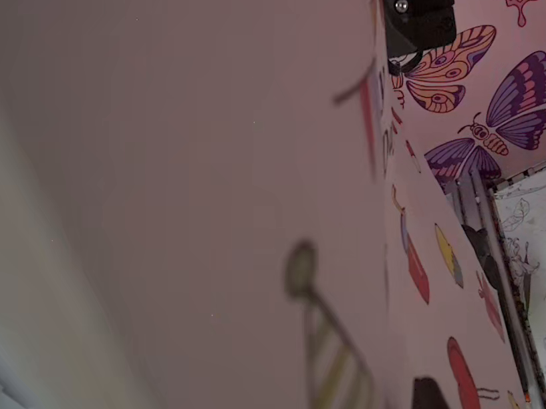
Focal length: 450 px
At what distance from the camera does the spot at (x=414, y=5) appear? around 243 millimeters
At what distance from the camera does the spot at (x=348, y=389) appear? around 64 millimeters
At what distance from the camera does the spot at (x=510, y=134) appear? around 727 millimeters
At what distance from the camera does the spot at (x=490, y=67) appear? around 673 millimeters
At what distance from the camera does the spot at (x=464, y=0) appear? around 626 millimeters
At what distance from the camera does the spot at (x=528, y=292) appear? around 550 millimeters
